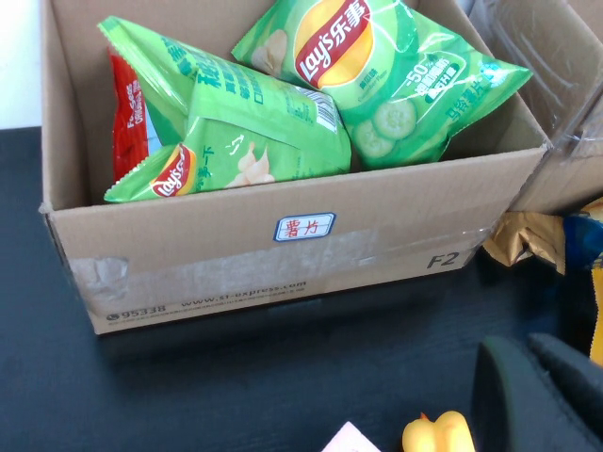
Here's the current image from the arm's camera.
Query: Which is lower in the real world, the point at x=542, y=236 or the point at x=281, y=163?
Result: the point at x=542, y=236
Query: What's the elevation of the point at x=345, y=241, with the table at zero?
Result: roughly 9.1 centimeters
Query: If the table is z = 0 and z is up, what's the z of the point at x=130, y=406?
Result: roughly 0.0 centimeters
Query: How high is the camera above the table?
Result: roughly 40.5 centimeters
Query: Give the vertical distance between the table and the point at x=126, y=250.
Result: roughly 12.0 centimeters
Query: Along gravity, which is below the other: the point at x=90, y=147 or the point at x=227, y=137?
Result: the point at x=90, y=147
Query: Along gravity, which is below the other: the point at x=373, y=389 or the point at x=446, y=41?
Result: the point at x=373, y=389
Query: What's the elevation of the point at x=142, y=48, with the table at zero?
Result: roughly 19.2 centimeters
